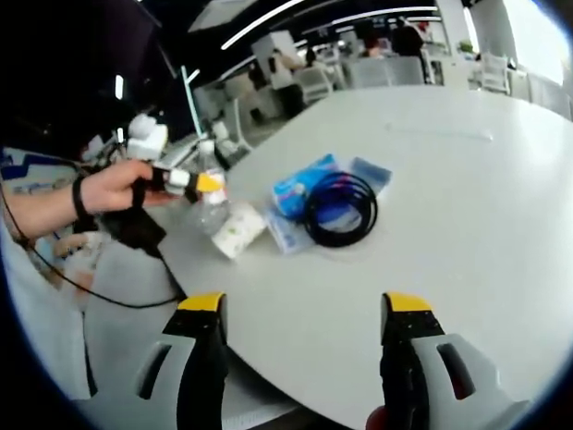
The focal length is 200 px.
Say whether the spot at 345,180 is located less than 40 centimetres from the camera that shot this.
Yep.
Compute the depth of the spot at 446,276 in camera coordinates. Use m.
It's 0.157 metres away.
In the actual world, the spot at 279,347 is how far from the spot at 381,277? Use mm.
Close to 141 millimetres.
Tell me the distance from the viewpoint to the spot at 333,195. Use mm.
Looks like 294 millimetres.
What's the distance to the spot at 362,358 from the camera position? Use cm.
It's about 14.4 centimetres away.
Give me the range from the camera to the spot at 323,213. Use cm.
Estimated at 29.0 centimetres.
